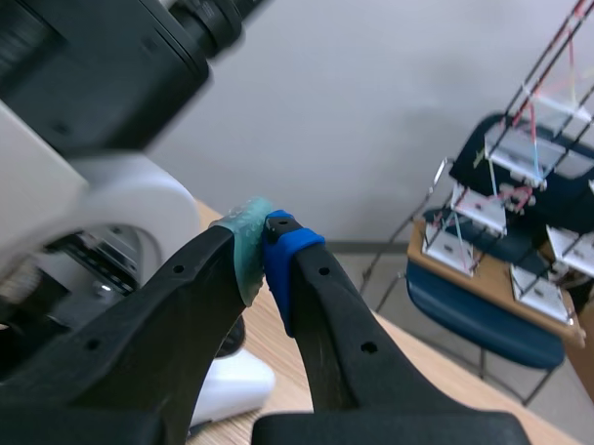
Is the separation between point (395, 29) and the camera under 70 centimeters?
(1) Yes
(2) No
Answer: 2
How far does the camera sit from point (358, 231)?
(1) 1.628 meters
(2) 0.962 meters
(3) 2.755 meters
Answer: 1
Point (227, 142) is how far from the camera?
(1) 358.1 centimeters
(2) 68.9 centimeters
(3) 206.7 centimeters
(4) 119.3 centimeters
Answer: 4
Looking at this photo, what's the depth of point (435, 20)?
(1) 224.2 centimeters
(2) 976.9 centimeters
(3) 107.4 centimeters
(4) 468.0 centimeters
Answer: 3
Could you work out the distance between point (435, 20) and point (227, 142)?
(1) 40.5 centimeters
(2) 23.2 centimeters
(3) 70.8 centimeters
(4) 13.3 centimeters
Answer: 3
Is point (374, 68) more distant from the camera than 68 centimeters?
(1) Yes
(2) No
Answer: 1
